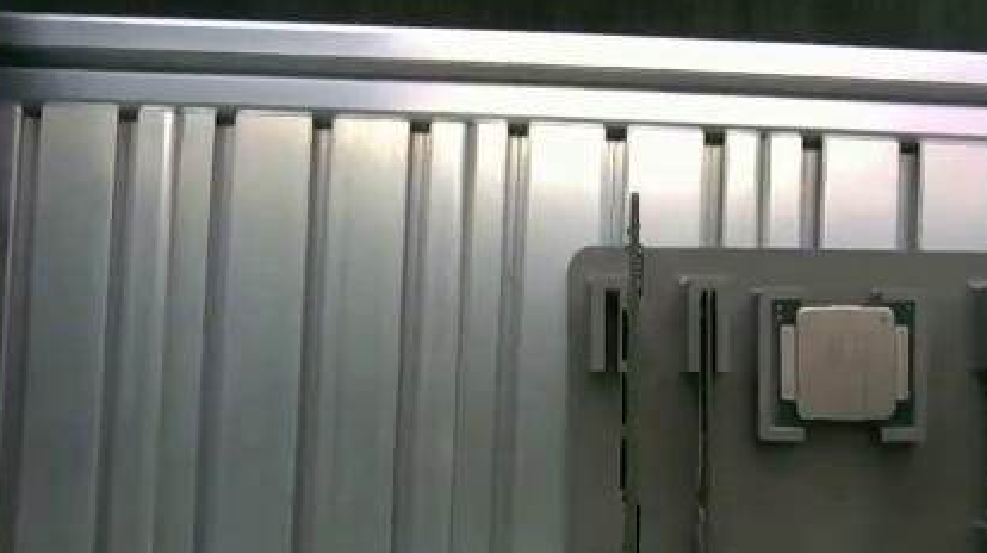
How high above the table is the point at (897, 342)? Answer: 0.7 inches.
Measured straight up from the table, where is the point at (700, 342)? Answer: 1.1 inches.
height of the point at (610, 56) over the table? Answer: 0.0 inches.
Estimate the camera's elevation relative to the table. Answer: 14.8 inches.
